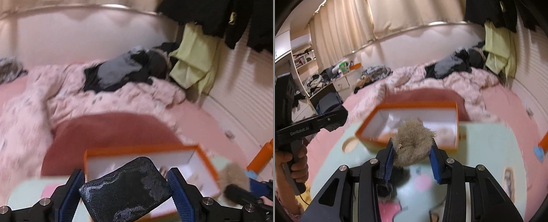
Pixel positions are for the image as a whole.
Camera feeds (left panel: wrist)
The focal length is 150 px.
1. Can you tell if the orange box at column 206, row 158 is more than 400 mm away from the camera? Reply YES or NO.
NO
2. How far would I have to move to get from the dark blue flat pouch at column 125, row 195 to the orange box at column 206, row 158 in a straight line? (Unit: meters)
0.251 m
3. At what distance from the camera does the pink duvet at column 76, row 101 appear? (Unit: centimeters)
72.0 cm
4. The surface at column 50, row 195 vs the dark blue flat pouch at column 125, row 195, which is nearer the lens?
the dark blue flat pouch at column 125, row 195
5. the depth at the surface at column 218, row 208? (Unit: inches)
2.4 in
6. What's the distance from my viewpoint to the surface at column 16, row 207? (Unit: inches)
6.6 in
